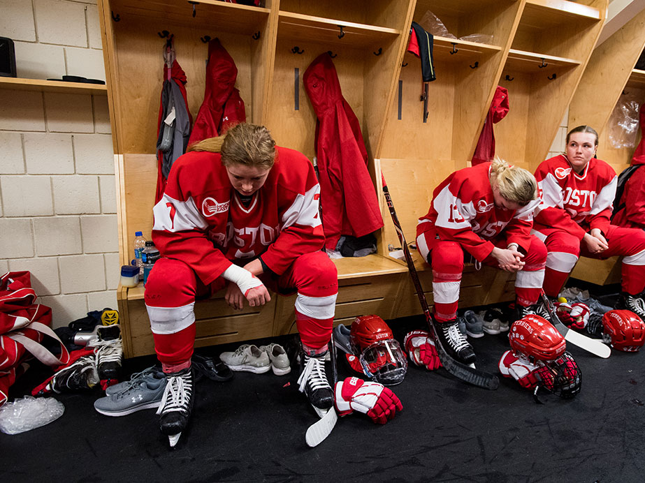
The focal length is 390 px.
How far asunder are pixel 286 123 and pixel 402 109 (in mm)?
784

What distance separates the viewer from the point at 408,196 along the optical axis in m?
2.53

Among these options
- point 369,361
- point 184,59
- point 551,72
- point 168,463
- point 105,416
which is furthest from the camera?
point 551,72

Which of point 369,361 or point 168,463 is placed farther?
point 369,361

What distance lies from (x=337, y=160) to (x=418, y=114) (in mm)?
770

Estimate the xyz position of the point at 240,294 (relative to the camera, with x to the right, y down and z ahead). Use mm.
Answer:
(-305, 200, 1484)

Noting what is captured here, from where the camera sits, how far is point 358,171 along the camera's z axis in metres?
2.20

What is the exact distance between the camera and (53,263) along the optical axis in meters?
2.03

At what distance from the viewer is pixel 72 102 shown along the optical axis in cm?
193

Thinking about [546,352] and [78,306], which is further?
[78,306]

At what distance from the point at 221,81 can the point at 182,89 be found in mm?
201

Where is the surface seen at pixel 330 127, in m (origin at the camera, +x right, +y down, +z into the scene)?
(0.05, -0.65, 2.26)

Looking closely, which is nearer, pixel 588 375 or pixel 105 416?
pixel 105 416

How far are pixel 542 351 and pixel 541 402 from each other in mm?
195

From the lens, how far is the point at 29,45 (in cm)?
184

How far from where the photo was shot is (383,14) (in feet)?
7.22

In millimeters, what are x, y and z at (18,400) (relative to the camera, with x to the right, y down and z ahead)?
(-1087, 571, 1435)

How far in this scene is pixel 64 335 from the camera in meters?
1.98

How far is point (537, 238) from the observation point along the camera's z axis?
6.62 ft

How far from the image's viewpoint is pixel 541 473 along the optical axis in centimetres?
115

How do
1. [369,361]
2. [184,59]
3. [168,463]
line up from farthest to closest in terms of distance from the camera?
1. [184,59]
2. [369,361]
3. [168,463]

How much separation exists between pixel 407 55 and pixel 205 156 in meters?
1.66

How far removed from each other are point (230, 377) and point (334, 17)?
6.72ft
